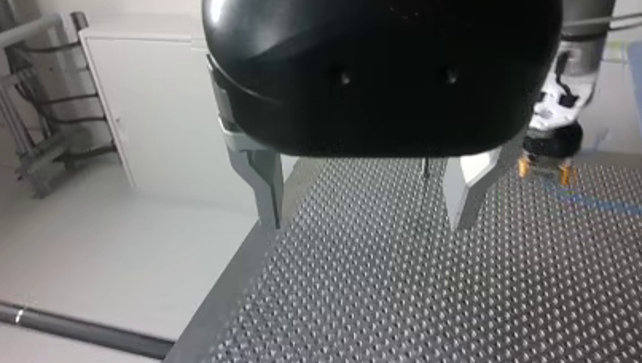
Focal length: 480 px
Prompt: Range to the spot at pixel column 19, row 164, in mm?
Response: 2296

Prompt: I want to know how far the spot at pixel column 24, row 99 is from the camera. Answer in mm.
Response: 2254

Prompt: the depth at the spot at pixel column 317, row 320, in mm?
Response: 619

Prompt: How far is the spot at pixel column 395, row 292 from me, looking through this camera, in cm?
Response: 65.4

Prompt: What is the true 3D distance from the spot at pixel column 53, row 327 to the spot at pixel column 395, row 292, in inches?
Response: 18.7

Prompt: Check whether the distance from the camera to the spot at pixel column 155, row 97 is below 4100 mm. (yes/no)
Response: Yes

